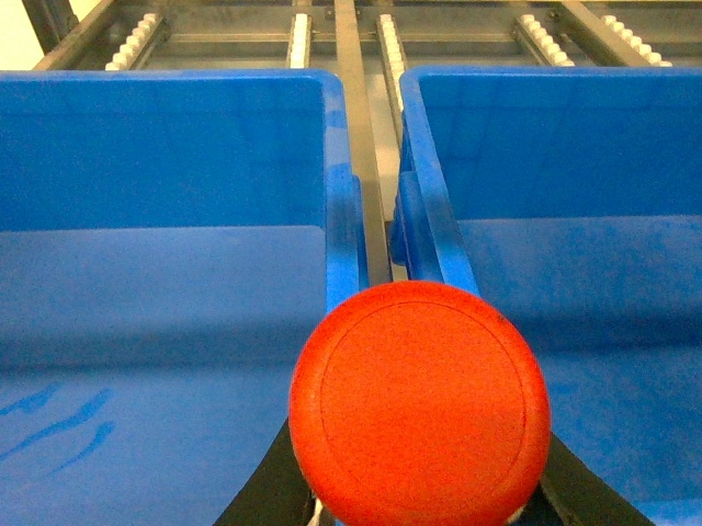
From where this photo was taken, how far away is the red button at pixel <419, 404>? 6.2 cm
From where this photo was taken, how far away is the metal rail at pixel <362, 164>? 48.9 cm
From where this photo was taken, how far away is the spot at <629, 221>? 46.6 cm
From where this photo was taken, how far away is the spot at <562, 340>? 37.8 cm
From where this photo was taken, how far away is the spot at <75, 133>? 35.2 cm
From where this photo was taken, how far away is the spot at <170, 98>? 33.4 cm
